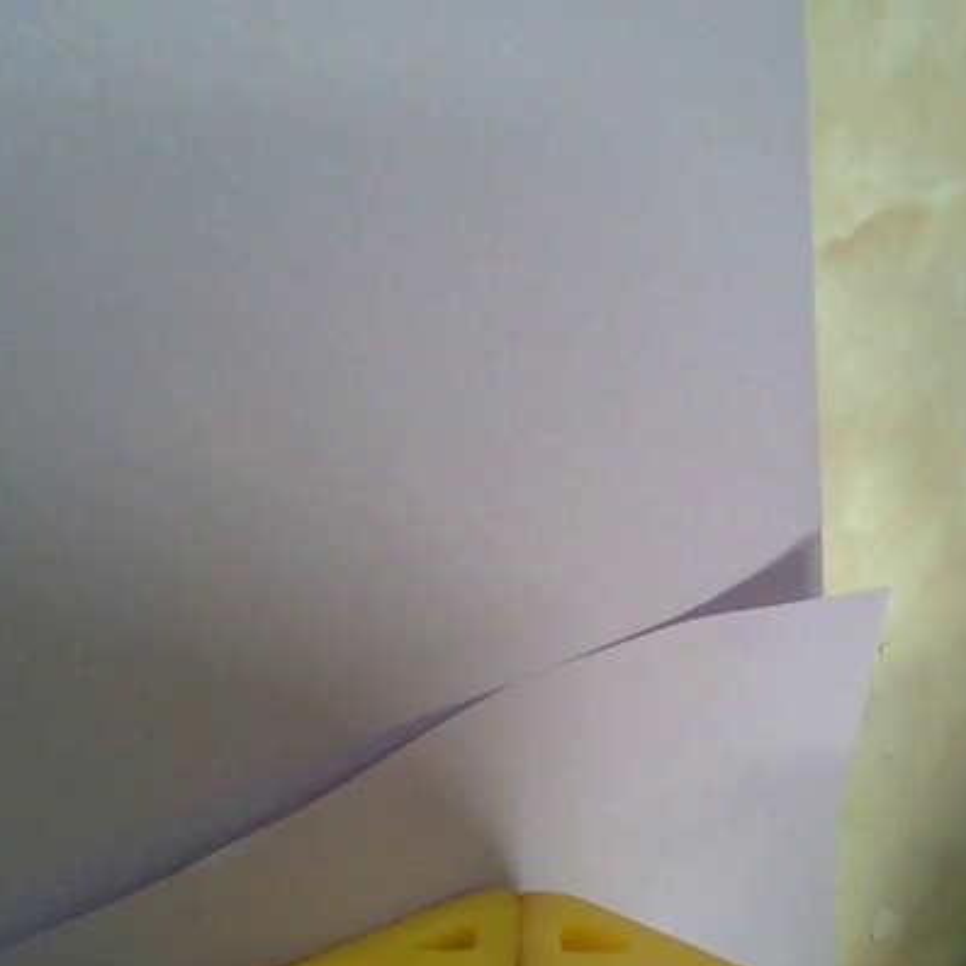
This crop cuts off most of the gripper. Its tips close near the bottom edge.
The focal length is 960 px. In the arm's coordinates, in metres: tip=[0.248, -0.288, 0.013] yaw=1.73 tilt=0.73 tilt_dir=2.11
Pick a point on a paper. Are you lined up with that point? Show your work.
Paper: pixel (281, 368)
Where the gripper would land if lowered straight down: (505, 934)
Offset right in the picture: about -0.022 m
Offset up in the picture: about 0.054 m
Picture right, in the arm's axes = (cos(yaw), sin(yaw)) = (cos(1.73), sin(1.73)) = (-0.159, 0.987)
Picture up, in the arm's axes = (-sin(yaw), cos(yaw)) = (-0.987, -0.159)
Move = offset right * picture right + offset up * picture up = -0.022 * (-0.159, 0.987) + 0.054 * (-0.987, -0.159) = (-0.050, -0.030) m
Target = tip + move = (0.248, -0.288) + (-0.050, -0.030) = (0.198, -0.318) m
Length of the move = sqrt((-0.050)^2 + (-0.030)^2) = 0.058 m
Lined up (within 0.02 m)? 0.058 >= 0.02, so no
